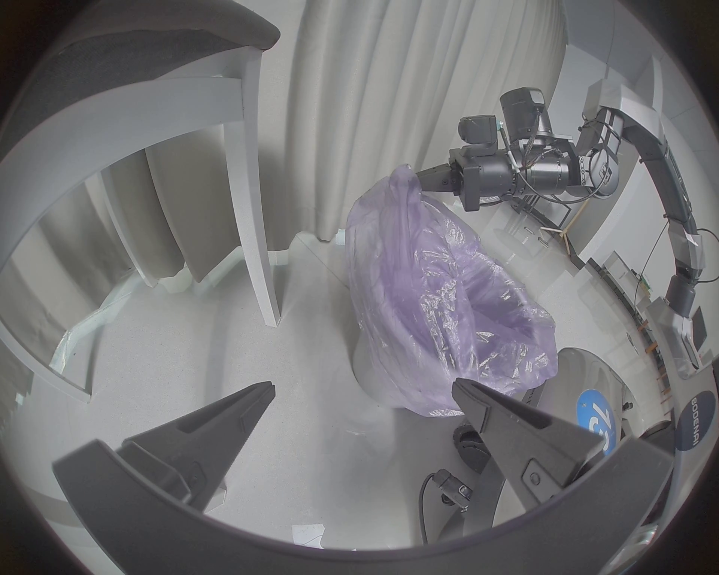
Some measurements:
Q1. Estimate how far the point at column 237, row 350 lies from the point at column 282, row 161 in the physical scene.
A1. 386 mm

Q2. Compare the depth of the point at column 282, row 161 and the point at column 390, row 157; which is closer to the camera?
A2. The point at column 282, row 161

Q3. Estimate how far from the lens the point at column 216, row 287 is.
A3. 410 mm

Q4. Please compare the point at column 334, row 411 and the point at column 247, row 274 and say which is nearer to the camera.
A4. The point at column 334, row 411

Q5. Checking: how far is the point at column 237, row 350 from my camera right now?
A5. 323 mm

Q6. Guess how far the point at column 331, row 351 is from the lens.
A6. 364 mm

Q7. How far from the point at column 334, row 411 is the point at column 216, row 287?
A7. 390 mm

